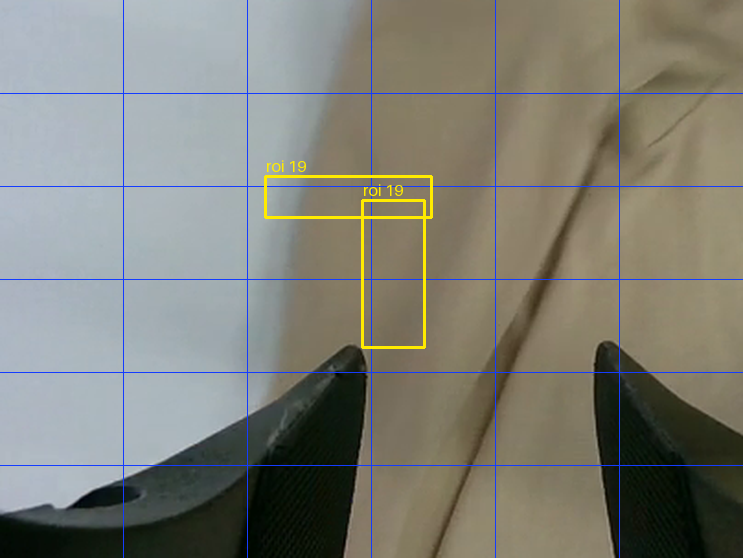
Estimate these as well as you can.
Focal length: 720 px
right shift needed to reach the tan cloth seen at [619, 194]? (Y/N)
Y
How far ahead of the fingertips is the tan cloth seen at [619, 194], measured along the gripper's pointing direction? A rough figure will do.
12 cm
